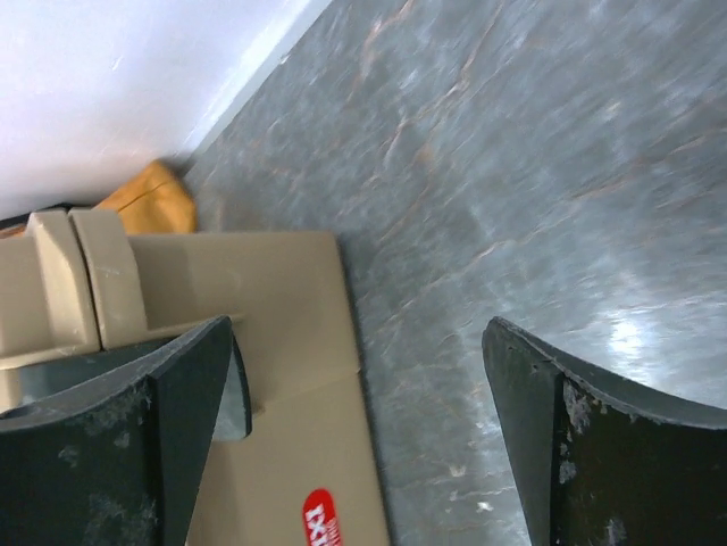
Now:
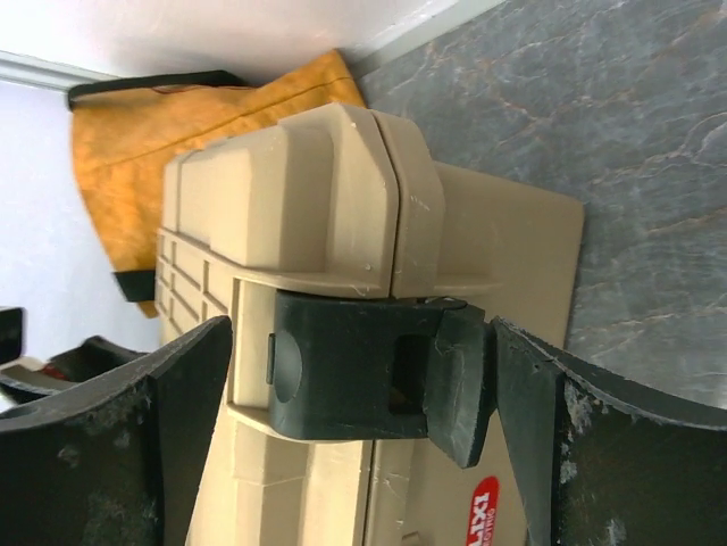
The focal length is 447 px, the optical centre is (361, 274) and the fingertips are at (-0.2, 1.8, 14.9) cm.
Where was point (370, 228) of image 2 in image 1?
[70, 299]
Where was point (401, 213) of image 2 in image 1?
[92, 282]
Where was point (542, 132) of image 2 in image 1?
[301, 186]
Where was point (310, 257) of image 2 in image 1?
[36, 336]
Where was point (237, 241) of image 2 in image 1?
out of view
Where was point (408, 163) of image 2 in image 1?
[96, 243]
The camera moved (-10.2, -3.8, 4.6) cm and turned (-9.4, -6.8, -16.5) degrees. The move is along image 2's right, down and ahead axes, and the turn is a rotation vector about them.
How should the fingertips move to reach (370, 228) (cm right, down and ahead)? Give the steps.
In image 1: (70, 299)
Lens distortion: small
With the camera's turn undone = (70, 299) rotated by (9.4, 6.8, 16.5) degrees = (150, 154)
Disparity in x = 150 - 370 = -220 px
Pixels from centre = 150 - 361 = -211 px
Depth = (focal length · move right - pixels from centre · move ahead) / disparity = (447 · (-10.2) - (-211) · 4.6) / (-220) = (-4559.4 - (-970.6)) / (-220) = -3588.8 / (-220) = 16.3 cm
Right of the camera = (x - centre x) · depth / focal length = (370 - 361) · 16.3 / 447 = 0.3 cm
Down from the camera = (y - centre y) · depth / focal length = (228 - 274) · 16.3 / 447 = -1.7 cm
From the fingertips = (right, down, depth) - fingertips = (0.3, -1.7, 16.3) - (-0.2, 1.8, 14.9) = (0.5, -3.5, 1.4) cm
Between the fingers? no
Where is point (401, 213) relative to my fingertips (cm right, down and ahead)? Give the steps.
In image 1: (92, 282)
Lens distortion: small
With the camera's turn undone = (92, 282) rotated by (9.4, 6.8, 16.5) degrees = (172, 144)
Disparity in x = 172 - 401 = -229 px
Pixels from centre = 172 - 361 = -189 px
Depth = (focal length · move right - pixels from centre · move ahead) / disparity = (447 · (-10.2) - (-189) · 4.6) / (-229) = (-4559.4 - (-869.4)) / (-229) = -3690 / (-229) = 16.1 cm
Right of the camera = (x - centre x) · depth / focal length = (401 - 361) · 16.1 / 447 = 1.4 cm
Down from the camera = (y - centre y) · depth / focal length = (213 - 274) · 16.1 / 447 = -2.2 cm
From the fingertips = (right, down, depth) - fingertips = (1.4, -2.2, 16.1) - (-0.2, 1.8, 14.9) = (1.6, -4.0, 1.2) cm
Between the fingers? no
